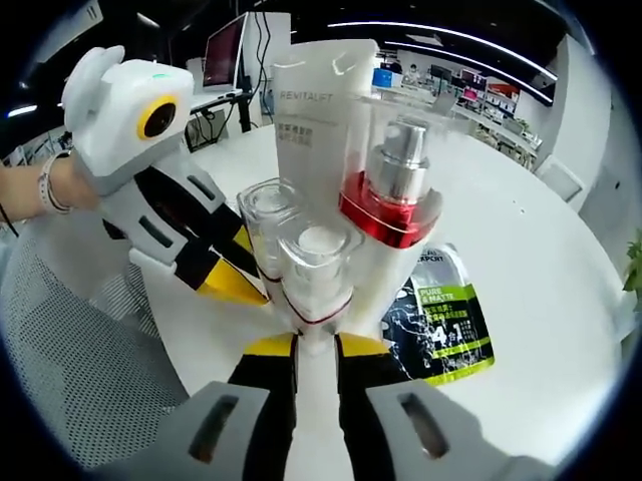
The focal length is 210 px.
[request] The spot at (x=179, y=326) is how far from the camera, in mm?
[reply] 158 millimeters
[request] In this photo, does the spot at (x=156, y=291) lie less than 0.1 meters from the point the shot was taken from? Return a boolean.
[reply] false
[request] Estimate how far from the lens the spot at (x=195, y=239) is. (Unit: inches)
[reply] 4.5 inches
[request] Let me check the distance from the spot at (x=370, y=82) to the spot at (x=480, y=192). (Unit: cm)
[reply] 41.7 centimeters
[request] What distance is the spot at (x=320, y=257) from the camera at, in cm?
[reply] 7.4 centimeters
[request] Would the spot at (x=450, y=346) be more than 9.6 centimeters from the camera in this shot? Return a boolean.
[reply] true
